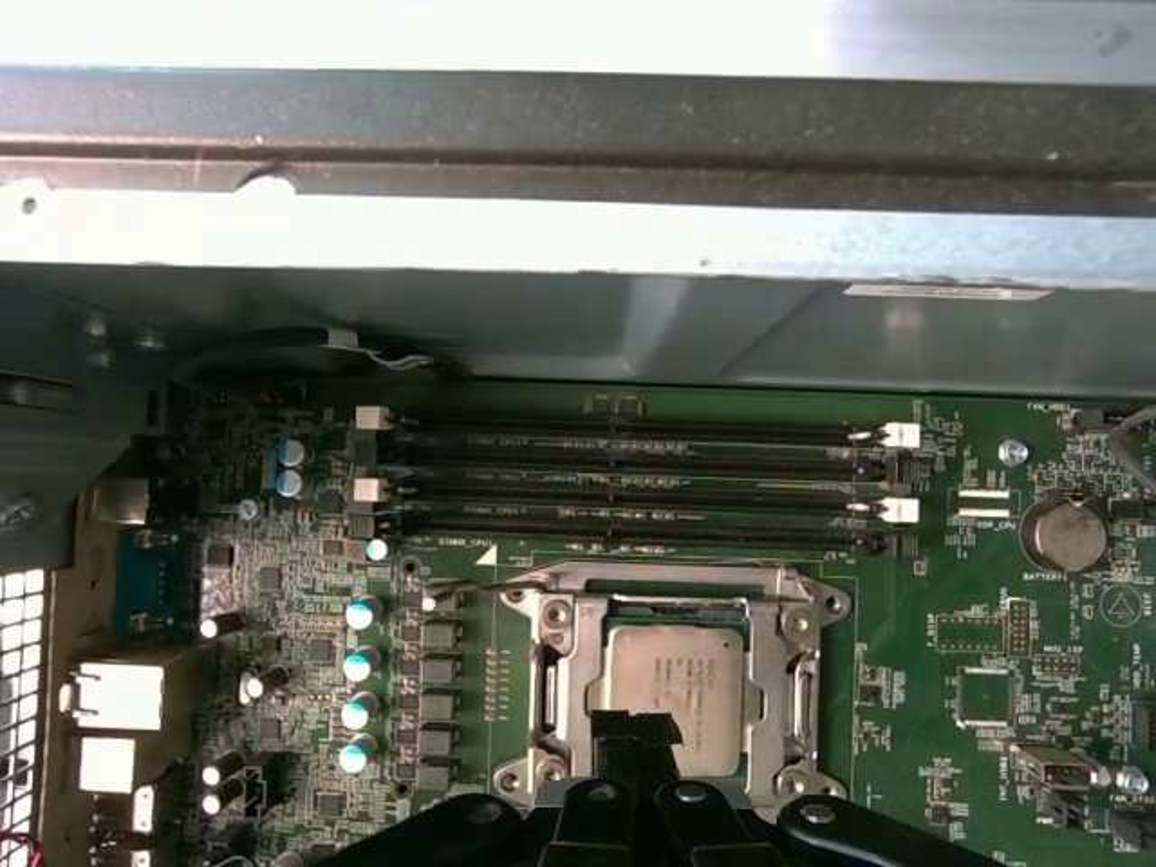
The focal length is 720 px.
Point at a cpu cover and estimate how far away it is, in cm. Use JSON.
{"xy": [544, 671], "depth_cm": 20.7}
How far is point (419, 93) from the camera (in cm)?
6.5
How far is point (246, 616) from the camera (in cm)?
21.4
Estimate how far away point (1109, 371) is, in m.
0.171
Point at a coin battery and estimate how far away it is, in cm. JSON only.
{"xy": [1064, 531], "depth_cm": 20.3}
